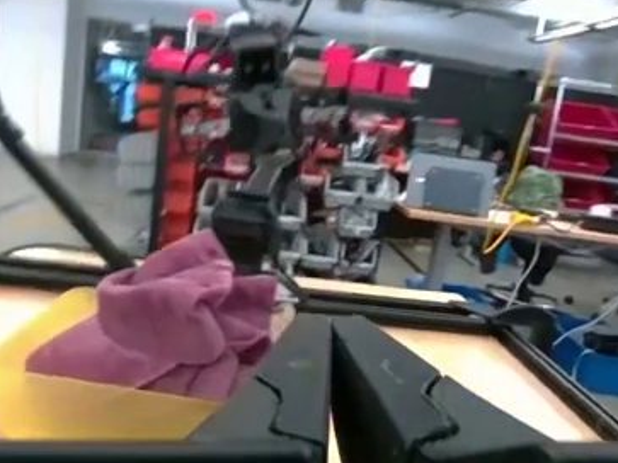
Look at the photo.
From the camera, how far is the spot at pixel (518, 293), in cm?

327.2 cm

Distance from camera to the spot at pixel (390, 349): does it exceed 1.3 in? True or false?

true

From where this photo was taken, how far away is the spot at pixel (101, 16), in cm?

438.3 cm

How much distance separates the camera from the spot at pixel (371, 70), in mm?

2215 mm

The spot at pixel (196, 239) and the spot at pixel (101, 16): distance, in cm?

457.0 cm

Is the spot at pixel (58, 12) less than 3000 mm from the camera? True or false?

false

